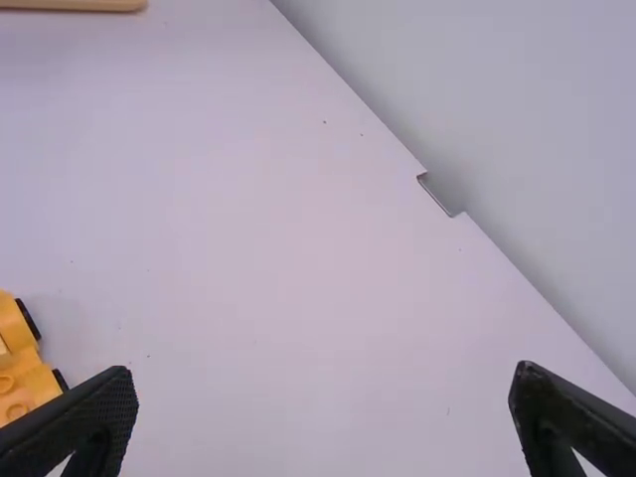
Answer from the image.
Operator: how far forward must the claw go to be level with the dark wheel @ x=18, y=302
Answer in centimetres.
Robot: About 10.7cm
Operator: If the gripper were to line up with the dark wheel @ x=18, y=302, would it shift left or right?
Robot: Left
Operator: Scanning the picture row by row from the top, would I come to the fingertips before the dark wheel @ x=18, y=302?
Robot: No
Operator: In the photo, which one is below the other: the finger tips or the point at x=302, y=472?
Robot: The point at x=302, y=472
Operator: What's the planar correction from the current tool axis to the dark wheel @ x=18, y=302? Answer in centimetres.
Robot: 16.8cm left, then 5.0cm down
